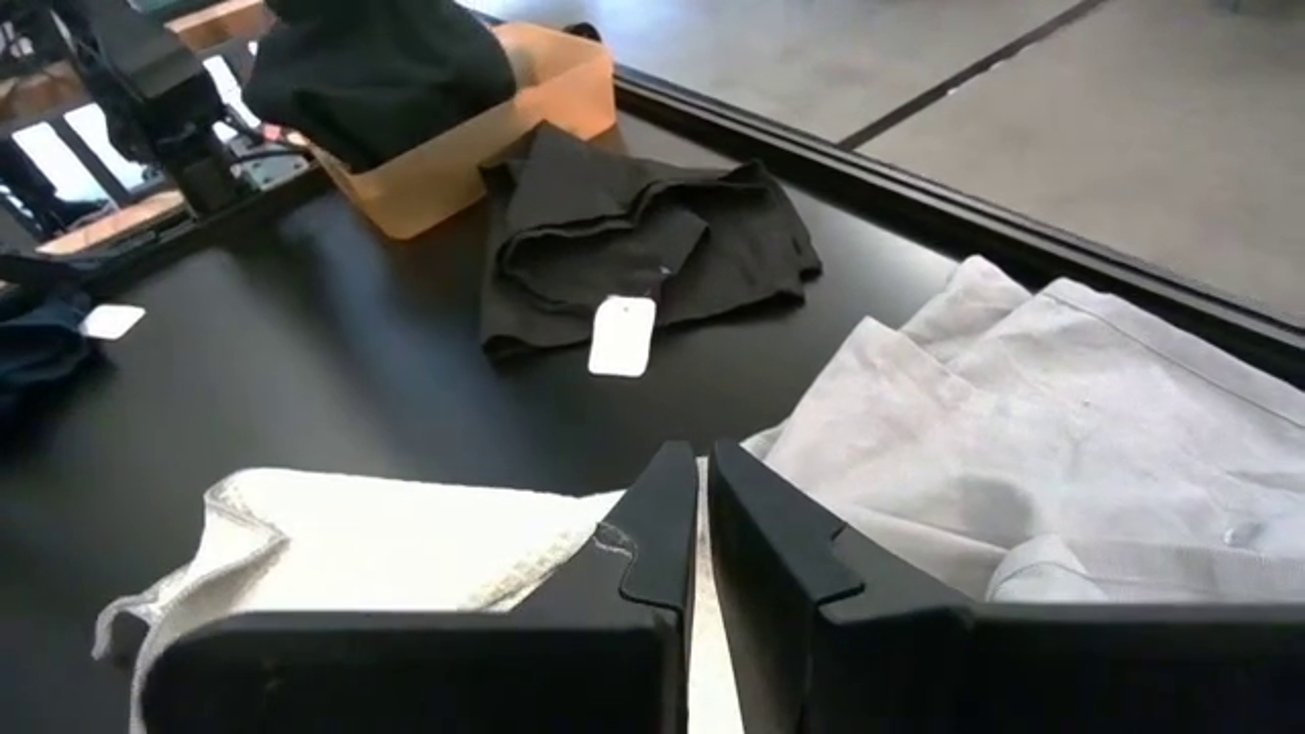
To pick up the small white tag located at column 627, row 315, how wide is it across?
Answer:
1.4 inches
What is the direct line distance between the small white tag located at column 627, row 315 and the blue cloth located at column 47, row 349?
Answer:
18.6 inches
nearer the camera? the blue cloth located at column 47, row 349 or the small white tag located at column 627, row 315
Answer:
the small white tag
